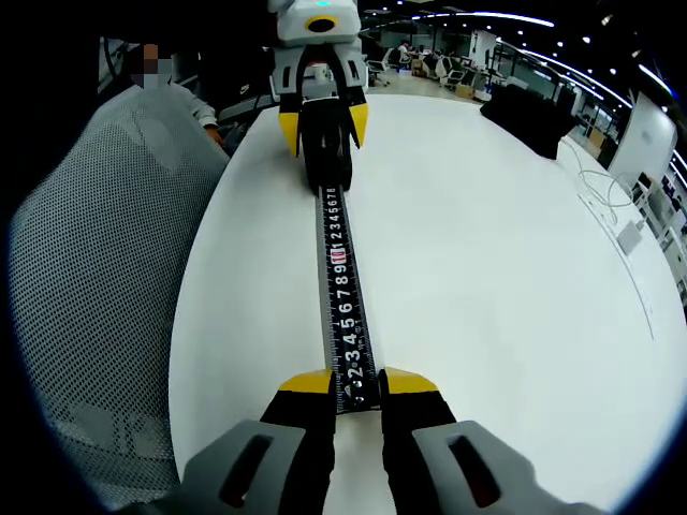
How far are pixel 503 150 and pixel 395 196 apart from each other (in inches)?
10.87

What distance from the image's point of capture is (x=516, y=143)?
1.105 ft

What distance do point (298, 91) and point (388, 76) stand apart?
5244 millimetres

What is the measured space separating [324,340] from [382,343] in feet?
0.121

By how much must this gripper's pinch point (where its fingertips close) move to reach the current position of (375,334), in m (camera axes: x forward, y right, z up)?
(0.016, 0.011, 0.016)

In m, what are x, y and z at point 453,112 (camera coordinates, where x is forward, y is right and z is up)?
(0.407, 0.235, 0.353)

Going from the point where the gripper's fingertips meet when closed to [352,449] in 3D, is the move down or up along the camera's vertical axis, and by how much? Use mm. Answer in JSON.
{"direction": "down", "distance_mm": 46}

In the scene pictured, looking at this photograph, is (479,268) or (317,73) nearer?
(479,268)

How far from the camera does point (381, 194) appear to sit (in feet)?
0.722

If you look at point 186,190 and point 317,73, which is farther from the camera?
point 317,73

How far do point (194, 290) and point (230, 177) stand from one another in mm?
169

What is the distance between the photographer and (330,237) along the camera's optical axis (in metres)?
0.169

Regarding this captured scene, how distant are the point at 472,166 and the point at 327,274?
25.2 centimetres

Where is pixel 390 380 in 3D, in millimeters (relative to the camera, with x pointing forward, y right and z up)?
(93, 17, -53)

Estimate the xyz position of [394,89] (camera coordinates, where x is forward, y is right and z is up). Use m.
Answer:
(3.012, 0.719, 2.970)

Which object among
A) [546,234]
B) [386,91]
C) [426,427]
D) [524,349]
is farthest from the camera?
[386,91]

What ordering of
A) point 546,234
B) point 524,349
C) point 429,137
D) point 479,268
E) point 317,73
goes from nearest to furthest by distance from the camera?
1. point 524,349
2. point 479,268
3. point 546,234
4. point 429,137
5. point 317,73

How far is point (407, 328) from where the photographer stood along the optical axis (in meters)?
0.143

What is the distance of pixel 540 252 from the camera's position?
176 mm

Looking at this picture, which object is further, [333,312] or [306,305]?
[306,305]

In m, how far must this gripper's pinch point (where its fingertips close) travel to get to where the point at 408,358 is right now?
0.032

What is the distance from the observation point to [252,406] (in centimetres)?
11.4

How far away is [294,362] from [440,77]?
210.83 inches

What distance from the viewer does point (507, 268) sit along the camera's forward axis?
0.547 feet

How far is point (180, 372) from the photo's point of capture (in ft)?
0.398

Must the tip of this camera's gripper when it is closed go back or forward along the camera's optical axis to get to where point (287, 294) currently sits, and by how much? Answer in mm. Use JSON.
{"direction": "forward", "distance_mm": 35}

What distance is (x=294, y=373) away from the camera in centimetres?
12.8
